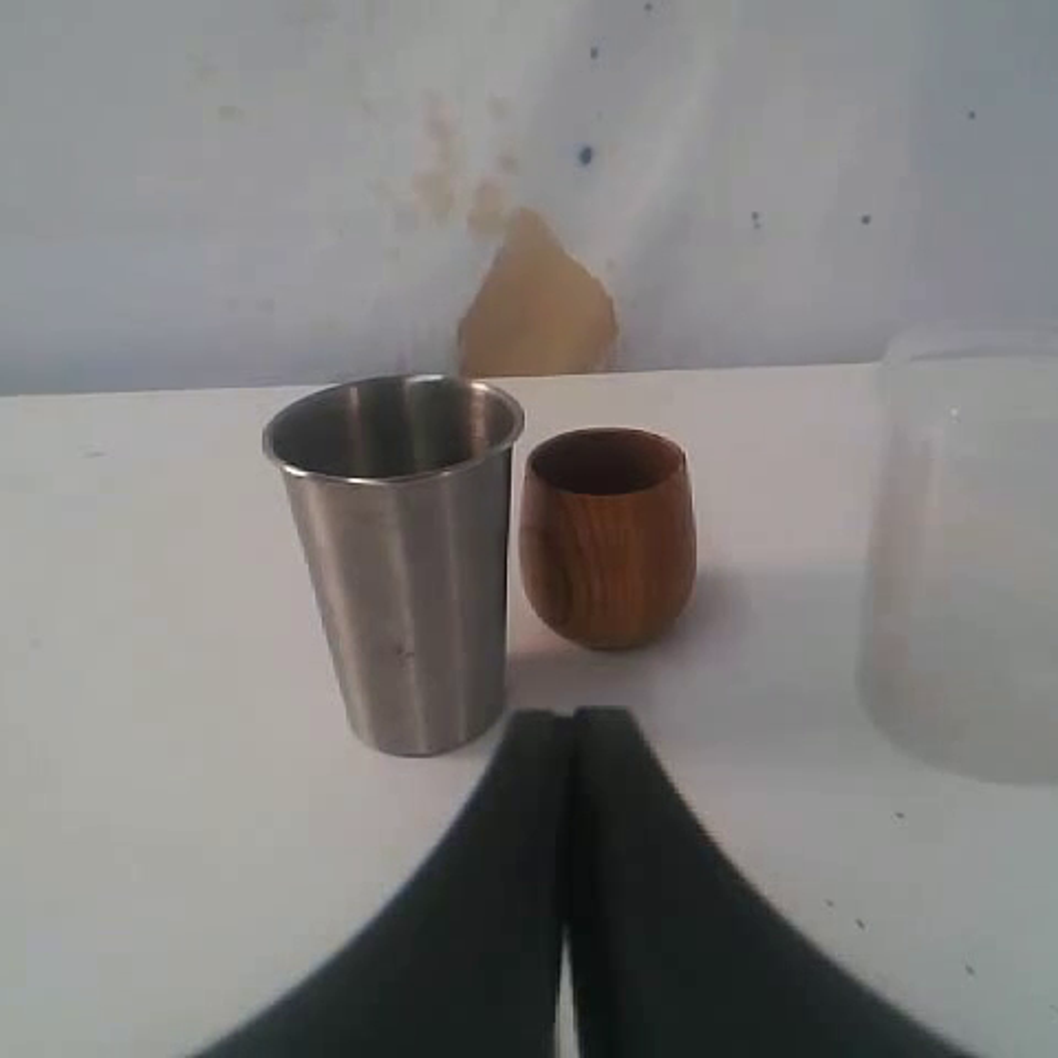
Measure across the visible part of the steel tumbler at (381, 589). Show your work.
Physical span ≈ 13.9 cm
Opposite edges: (370, 745), (397, 376)
Span in pixels = √((397 − 370)² + (745 − 376)²) = 370 px
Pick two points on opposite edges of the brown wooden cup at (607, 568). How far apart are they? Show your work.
Physical span ≈ 9.5 cm
Opposite edges: (607, 428), (607, 651)
Span in pixels = 651 − 428 = 223 px
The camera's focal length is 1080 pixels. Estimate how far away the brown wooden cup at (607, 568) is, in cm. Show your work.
Depth = focal length × physical span / span in pixels = 1080 × 9.5 / 223 = 46.0 cm
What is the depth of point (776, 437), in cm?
65.2
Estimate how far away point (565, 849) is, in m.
0.094
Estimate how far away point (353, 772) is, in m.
0.401
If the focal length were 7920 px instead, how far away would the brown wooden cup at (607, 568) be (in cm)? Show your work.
Depth = focal length × physical span / span in pixels = 7920 × 9.5 / 223 = 337.4 cm
